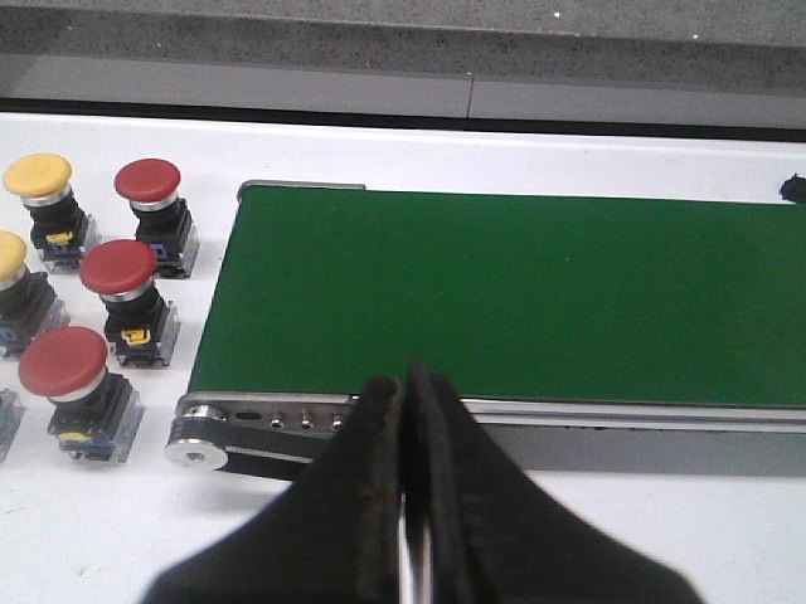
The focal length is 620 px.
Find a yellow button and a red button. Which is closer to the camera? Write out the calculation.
Yellow button: at (38, 175), depth ~ 37.6 cm
Red button: at (66, 357), depth ~ 29.2 cm
Compare the depths: 29.2 < 37.6
Closer to the camera: red button
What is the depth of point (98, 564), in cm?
29.8
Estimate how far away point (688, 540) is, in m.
0.317
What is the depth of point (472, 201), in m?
0.385
